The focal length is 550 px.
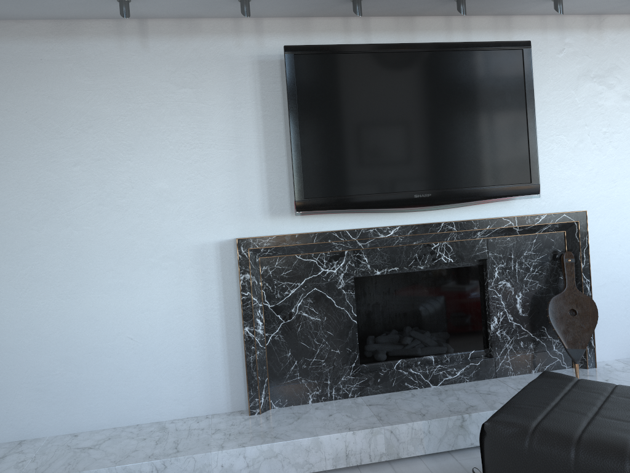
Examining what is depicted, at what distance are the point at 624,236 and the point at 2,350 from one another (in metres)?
2.93

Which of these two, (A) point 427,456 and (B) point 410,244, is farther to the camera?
(B) point 410,244

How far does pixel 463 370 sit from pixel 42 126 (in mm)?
2165

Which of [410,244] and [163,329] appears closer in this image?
[163,329]

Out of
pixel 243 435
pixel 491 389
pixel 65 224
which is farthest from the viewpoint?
pixel 491 389

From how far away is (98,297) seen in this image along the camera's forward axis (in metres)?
2.31

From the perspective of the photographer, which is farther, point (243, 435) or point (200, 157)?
point (200, 157)

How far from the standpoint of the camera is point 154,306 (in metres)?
2.35

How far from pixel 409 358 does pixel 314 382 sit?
18.6 inches

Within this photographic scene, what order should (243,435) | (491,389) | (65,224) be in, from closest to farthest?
(243,435), (65,224), (491,389)

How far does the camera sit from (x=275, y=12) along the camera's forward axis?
2.38 m

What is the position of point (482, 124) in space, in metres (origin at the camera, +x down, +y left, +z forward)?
(-0.41, -0.77, 2.49)

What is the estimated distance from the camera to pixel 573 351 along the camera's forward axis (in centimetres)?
250

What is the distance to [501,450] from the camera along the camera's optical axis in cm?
156

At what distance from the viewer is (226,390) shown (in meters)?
2.41

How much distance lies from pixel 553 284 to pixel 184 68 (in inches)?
79.0

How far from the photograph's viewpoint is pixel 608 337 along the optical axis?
9.02 feet

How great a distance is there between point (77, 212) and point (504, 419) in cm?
181

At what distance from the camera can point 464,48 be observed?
247 centimetres

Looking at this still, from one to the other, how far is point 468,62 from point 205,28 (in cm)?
119

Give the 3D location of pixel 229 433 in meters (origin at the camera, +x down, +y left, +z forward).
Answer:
(0.88, 0.34, 2.18)

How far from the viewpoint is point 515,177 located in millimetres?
2524

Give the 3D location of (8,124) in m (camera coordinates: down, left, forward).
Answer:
(-0.37, 1.26, 2.25)
